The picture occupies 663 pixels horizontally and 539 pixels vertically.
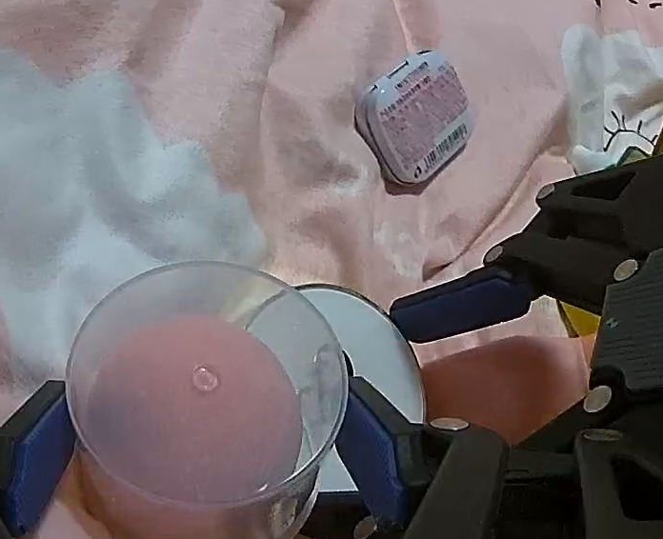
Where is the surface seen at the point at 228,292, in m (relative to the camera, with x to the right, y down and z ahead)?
(-0.021, 0.005, 0.144)

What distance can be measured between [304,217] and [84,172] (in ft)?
0.31

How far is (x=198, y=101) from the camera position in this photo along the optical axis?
224 millimetres

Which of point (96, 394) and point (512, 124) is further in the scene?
point (512, 124)

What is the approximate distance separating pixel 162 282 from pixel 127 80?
8.9 centimetres

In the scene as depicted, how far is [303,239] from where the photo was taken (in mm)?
259

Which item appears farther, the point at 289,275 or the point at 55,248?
the point at 289,275

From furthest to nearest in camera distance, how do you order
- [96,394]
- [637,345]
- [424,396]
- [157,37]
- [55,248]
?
[424,396] > [157,37] > [55,248] > [637,345] > [96,394]

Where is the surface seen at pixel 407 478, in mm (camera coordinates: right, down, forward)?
(12, 32, 106)

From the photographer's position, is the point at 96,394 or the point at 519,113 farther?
the point at 519,113

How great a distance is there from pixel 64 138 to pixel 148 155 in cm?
2.9

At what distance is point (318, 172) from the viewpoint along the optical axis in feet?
0.88

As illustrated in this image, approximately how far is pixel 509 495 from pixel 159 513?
0.06m

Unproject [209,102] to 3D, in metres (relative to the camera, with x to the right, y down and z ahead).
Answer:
(-0.039, -0.055, 0.227)

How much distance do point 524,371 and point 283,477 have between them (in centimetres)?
13.6

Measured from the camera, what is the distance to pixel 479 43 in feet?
1.16

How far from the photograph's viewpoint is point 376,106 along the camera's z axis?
0.30 metres

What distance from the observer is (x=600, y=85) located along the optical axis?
384 mm

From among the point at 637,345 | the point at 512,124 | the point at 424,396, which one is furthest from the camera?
the point at 512,124

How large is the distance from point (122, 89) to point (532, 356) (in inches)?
6.37

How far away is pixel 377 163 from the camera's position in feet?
0.98

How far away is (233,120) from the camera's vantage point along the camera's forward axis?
0.23 metres

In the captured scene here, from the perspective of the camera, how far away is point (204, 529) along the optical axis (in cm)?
12.9
